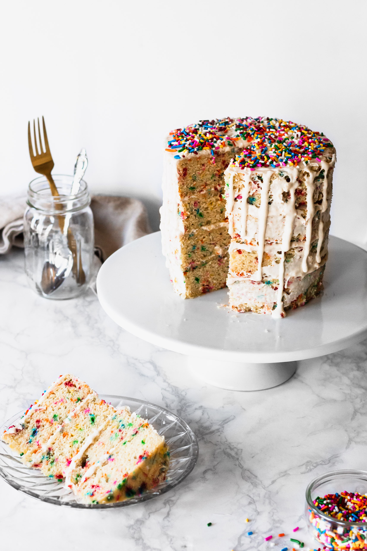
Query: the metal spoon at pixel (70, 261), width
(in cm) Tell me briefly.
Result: Maybe 3.0 centimetres.
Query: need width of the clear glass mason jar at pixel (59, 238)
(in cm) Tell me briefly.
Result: 7.0 centimetres or so.
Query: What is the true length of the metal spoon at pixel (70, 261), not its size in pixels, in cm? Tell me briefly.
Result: close to 15.0 centimetres
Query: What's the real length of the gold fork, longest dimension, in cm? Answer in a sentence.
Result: I'd say 17.3 centimetres.
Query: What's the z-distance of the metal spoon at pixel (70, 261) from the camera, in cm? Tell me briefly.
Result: Close to 93.5 centimetres.
